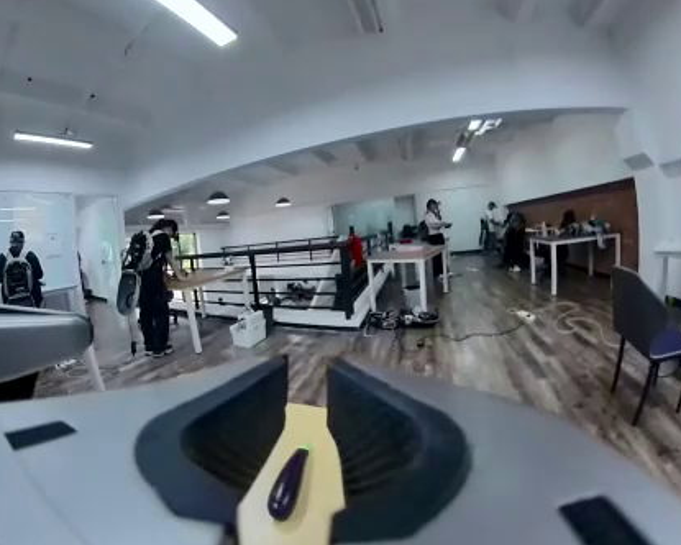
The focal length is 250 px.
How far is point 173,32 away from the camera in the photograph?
66.81 inches

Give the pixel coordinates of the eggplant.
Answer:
[287, 485]

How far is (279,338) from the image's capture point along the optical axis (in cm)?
283.2

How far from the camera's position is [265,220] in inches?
239.27

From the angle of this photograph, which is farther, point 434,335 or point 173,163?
point 173,163

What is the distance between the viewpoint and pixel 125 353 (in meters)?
2.27

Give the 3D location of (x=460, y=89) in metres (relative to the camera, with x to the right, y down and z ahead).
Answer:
(1.355, -1.909, 2.125)

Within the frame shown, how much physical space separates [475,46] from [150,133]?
5.51 m

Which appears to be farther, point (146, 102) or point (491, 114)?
point (146, 102)

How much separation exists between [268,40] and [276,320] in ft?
12.31

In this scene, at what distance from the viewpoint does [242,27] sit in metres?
1.94

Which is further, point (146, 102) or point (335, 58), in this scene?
point (146, 102)

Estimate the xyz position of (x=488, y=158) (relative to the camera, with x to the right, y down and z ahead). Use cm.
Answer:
(353.1, -254.5, 503.3)

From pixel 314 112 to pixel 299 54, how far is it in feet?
3.06

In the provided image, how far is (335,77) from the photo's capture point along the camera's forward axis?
2.46 metres

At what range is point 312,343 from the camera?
2.65 m

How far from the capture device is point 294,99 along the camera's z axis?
8.697ft

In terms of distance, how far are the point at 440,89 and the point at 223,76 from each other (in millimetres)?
3145
